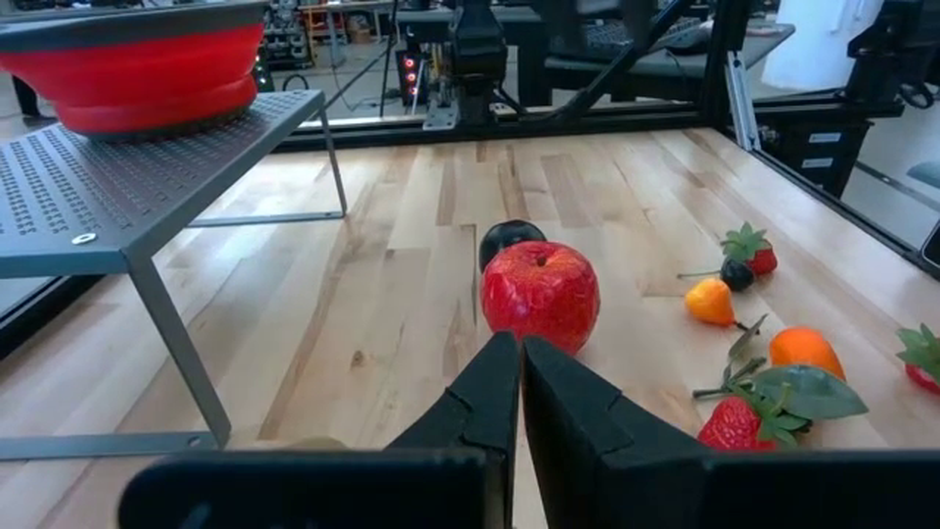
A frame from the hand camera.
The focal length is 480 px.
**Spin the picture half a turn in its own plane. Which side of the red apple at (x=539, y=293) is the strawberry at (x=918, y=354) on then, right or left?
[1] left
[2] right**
1

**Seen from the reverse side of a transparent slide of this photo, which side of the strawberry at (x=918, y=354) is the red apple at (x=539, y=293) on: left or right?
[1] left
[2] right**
2

